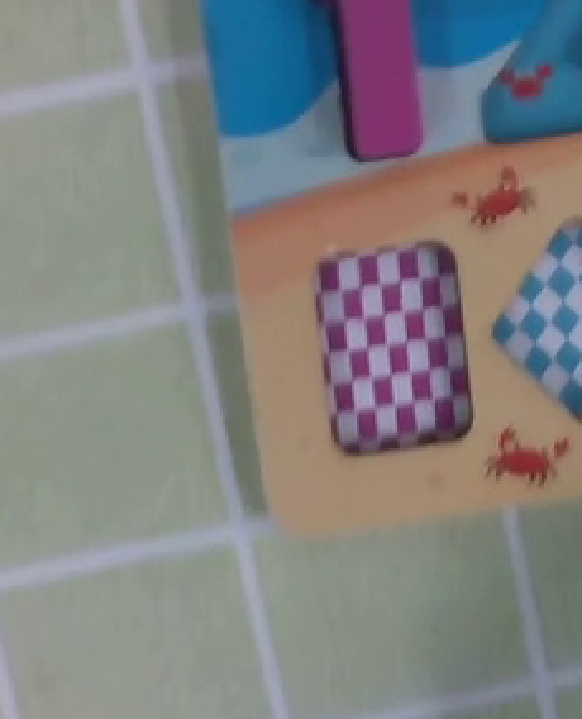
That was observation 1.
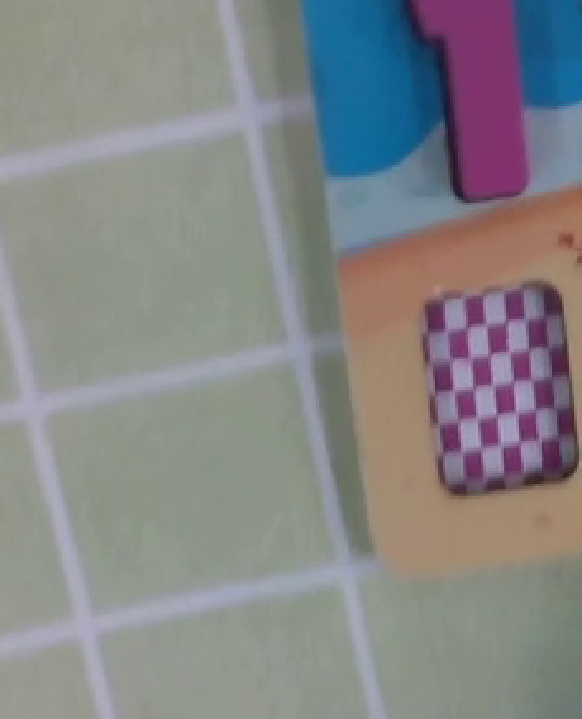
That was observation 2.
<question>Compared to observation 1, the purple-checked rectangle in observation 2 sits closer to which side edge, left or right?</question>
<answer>right</answer>
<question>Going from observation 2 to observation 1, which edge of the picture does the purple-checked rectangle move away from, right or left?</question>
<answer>right</answer>
